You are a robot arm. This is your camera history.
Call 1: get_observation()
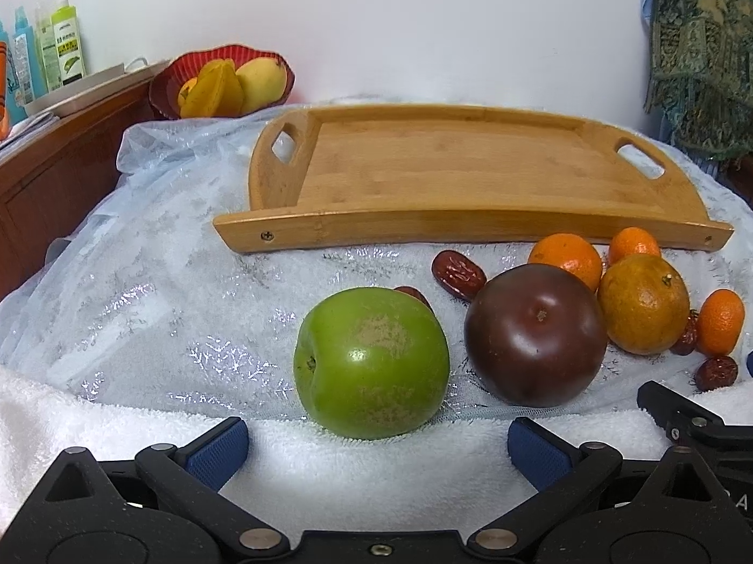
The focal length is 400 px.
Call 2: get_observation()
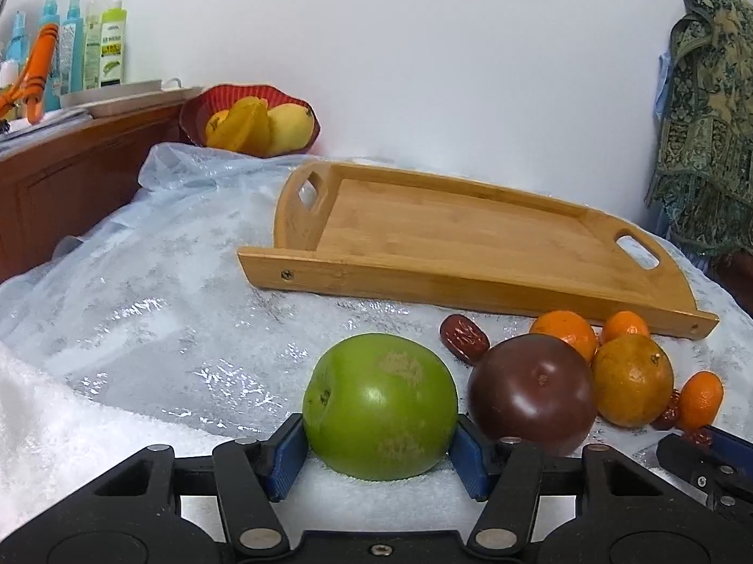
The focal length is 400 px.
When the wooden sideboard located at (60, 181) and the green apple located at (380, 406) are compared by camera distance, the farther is the wooden sideboard.
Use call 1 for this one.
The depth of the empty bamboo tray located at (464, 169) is 303 mm.
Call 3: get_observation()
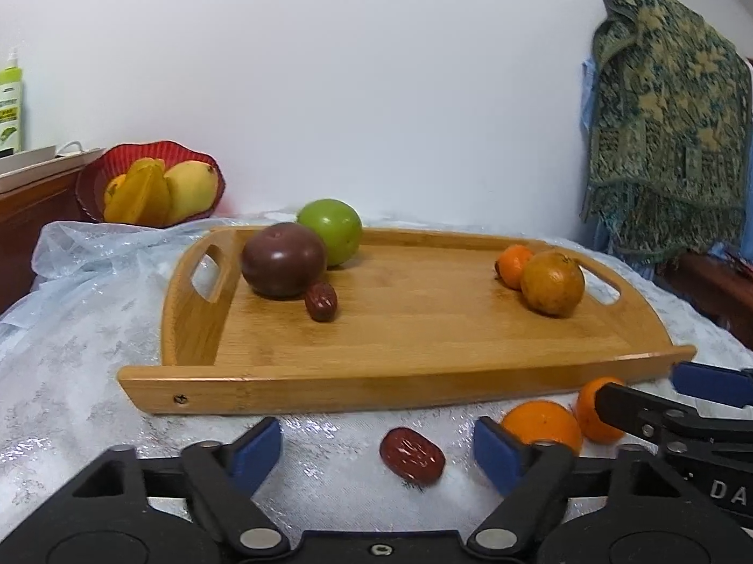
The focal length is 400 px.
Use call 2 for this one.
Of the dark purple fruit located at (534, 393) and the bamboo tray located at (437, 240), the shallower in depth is the dark purple fruit.
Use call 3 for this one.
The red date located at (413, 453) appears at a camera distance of 166 mm.
